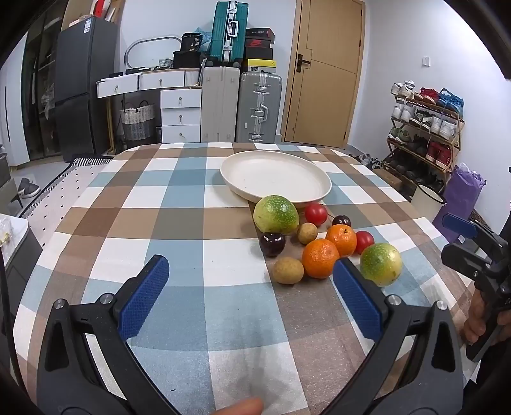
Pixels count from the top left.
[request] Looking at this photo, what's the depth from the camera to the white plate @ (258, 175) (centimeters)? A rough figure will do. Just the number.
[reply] 37
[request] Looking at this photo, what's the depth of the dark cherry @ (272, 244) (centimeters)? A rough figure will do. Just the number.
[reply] 20
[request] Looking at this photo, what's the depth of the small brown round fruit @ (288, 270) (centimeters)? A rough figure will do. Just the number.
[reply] 17
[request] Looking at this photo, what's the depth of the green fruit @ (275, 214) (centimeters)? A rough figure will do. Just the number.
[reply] 21
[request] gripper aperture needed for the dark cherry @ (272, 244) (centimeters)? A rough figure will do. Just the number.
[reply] 3
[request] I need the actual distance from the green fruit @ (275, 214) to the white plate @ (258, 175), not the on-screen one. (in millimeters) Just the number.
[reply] 168
